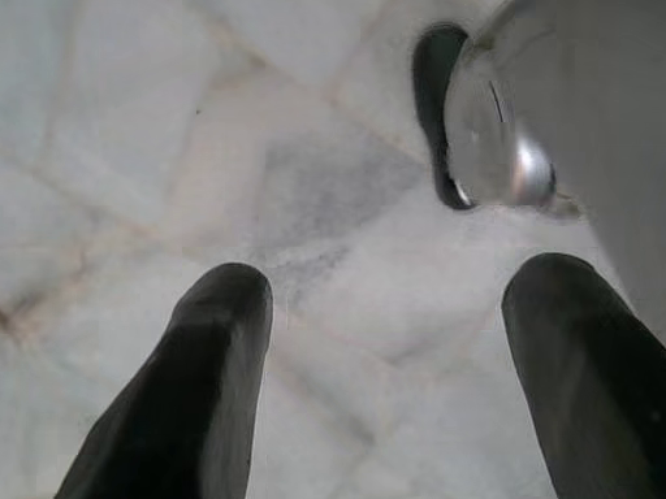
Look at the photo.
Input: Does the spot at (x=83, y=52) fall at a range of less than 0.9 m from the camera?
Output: Yes.
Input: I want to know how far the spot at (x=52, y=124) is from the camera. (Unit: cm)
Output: 56.9 cm.
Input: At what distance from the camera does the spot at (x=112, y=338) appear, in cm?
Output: 67.4 cm.
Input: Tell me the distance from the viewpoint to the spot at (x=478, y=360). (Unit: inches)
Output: 25.6 in.
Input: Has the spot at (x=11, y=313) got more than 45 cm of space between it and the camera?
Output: Yes.
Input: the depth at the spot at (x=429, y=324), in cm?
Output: 63.4 cm.
